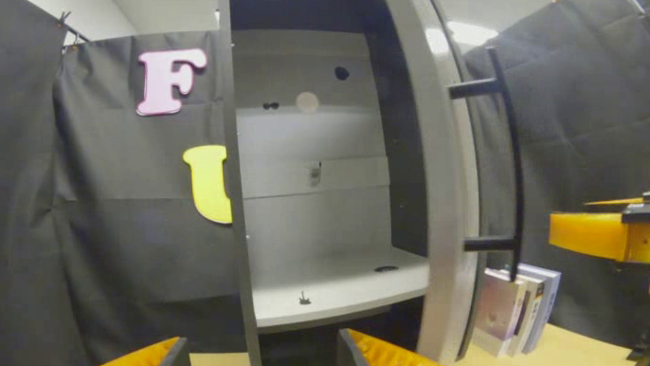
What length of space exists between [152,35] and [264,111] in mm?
807

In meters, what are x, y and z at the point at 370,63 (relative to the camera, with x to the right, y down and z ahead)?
(0.137, -0.356, 0.748)

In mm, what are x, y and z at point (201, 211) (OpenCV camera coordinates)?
(-401, 110, 926)

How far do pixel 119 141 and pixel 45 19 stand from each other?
73.3 cm

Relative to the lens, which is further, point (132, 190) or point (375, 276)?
point (132, 190)

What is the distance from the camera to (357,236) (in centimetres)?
72.9

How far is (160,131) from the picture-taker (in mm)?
924

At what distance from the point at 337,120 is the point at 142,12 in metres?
2.71

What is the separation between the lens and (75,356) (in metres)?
0.66

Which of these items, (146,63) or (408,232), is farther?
(146,63)

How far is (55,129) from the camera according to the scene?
752 mm

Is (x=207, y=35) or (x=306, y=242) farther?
(x=207, y=35)

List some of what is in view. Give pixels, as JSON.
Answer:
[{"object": "cabinet door", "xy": [440, 147]}, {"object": "handle", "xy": [517, 166]}]

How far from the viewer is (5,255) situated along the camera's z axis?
0.50 metres

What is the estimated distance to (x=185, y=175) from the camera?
3.064 ft

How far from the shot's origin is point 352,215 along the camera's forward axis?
0.72m

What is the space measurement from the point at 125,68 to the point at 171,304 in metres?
1.02

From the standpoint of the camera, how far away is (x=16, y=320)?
1.518ft
